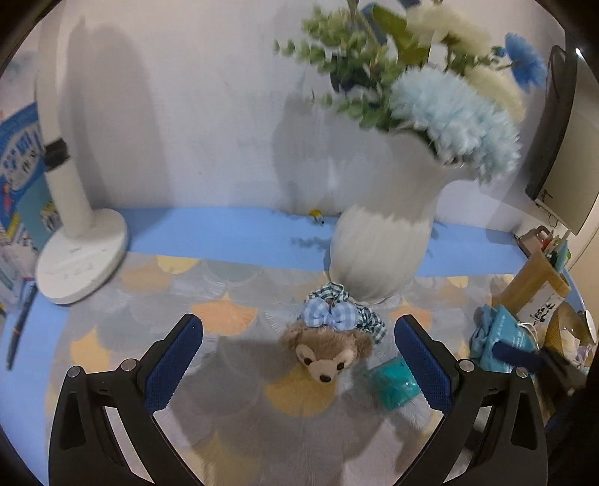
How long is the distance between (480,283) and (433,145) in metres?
0.316

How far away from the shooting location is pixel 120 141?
8.15 inches

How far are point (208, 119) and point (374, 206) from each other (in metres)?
0.207

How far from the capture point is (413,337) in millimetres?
87

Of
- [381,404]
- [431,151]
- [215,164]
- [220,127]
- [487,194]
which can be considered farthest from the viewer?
[487,194]

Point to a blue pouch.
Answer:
(502,338)

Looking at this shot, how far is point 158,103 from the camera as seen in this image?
0.191 m

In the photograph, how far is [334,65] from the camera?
130mm

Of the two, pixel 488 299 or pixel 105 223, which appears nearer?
pixel 105 223

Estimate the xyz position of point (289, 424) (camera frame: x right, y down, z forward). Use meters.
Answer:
(-0.006, 0.132, 0.137)

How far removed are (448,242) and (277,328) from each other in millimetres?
349

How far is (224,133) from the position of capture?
0.786ft

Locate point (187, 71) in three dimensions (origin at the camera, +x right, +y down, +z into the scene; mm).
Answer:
(-119, -193, 173)

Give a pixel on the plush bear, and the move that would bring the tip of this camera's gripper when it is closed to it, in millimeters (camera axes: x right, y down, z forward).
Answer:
(327,353), offset (21, 38, 19)

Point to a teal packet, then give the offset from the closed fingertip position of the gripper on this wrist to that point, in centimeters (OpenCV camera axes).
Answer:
[393,381], offset (7.5, 6.8, 1.6)

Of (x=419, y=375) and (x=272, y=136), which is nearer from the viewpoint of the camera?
(x=419, y=375)

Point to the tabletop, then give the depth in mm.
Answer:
(232,419), 132 mm

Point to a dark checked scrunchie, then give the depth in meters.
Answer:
(369, 322), 0.191 meters

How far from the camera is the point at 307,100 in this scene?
225 millimetres

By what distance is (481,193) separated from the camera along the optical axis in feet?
1.181

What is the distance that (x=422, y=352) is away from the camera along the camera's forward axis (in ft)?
0.252

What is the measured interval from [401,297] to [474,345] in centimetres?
11.6
